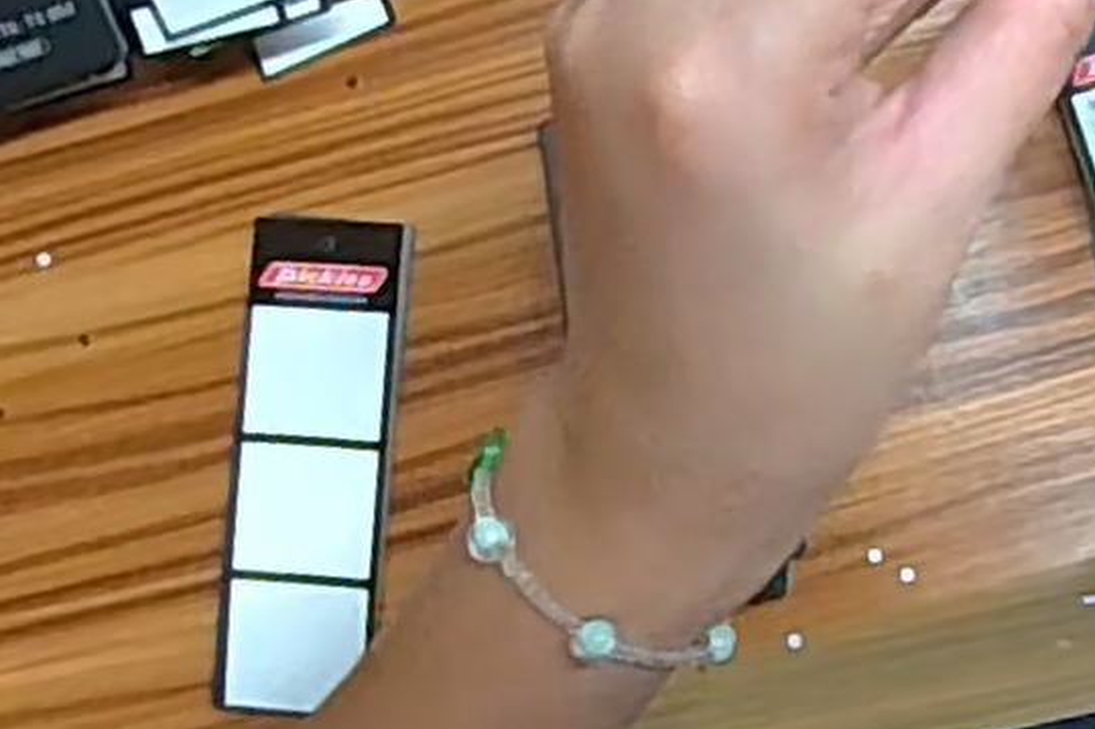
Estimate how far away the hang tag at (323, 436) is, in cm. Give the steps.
Edge pixels: (332, 220), (289, 716)
Real size ≈ 12.2 cm
Size in the image = sqrt((332 - 289)^2 + (716 - 220)^2) = 498 px
Focal length ≈ 1490 px
Depth = focal length * real size / size in the image = 1490 * 12.2 / 498 = 36.5 cm
